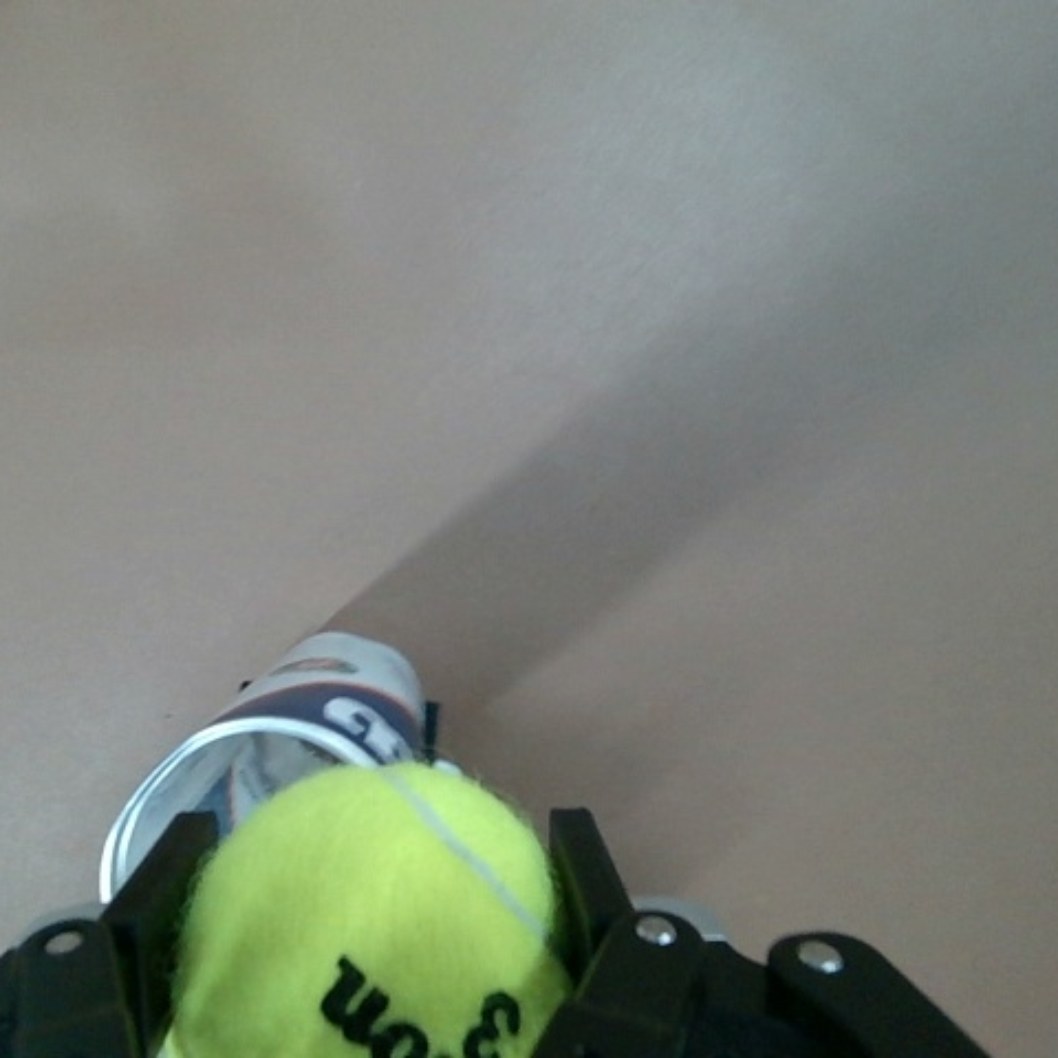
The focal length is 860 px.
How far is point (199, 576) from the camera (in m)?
0.41
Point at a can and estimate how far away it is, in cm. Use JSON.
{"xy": [338, 704], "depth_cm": 23.7}
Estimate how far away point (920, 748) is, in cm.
40.2
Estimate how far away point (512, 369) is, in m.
0.40
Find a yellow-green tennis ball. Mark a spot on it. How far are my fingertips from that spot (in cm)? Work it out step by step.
Where the fingertips would meet: pixel (383, 843), depth ≈ 16.4 cm
Yellow-green tennis ball: pixel (373, 920), depth ≈ 11.2 cm
Forward = object depth - fingertip depth = 11.2 - 16.4 = -5.2 cm
Right of the fingertips ≈ 0.2 cm
Down from the fingertips ≈ -0.9 cm
Distance = sqrt(forward^2 + right^2 + down^2) = sqrt((-5.2)^2 + 0.2^2 + (-0.9)^2) = 5.3 cm
